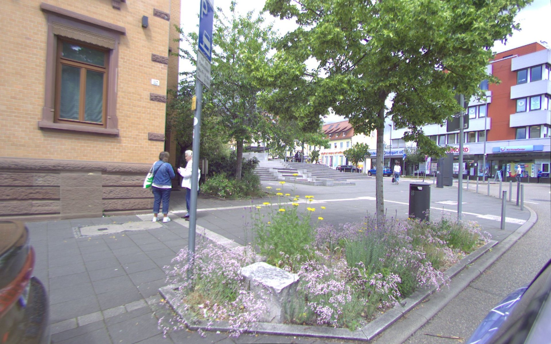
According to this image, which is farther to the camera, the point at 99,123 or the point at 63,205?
the point at 99,123

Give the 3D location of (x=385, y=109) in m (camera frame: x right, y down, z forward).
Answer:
(2.17, -1.09, 5.41)

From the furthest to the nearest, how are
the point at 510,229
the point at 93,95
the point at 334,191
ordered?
the point at 334,191 → the point at 93,95 → the point at 510,229

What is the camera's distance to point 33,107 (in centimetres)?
644

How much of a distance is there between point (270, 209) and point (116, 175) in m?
4.33

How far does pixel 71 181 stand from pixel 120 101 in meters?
2.29

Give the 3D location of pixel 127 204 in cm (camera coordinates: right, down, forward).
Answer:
(-381, 90, 751)

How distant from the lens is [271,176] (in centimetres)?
2175

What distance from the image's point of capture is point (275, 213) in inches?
316

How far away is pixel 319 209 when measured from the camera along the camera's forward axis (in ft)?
29.1

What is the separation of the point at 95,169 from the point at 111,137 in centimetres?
89

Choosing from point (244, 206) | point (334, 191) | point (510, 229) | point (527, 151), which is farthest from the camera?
point (527, 151)

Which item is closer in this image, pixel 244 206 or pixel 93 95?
pixel 93 95

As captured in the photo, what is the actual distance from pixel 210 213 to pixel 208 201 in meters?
2.09

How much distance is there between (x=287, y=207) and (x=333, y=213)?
1.46 m

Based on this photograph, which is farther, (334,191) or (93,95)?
(334,191)

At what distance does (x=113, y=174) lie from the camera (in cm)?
739

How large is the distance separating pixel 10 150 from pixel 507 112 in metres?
49.5

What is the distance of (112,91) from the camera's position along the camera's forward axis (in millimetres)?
7377

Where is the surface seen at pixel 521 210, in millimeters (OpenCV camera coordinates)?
(8741, 1399, 9980)

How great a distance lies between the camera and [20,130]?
6.33 m

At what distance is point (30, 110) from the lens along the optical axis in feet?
21.0

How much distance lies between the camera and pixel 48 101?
6.60 metres
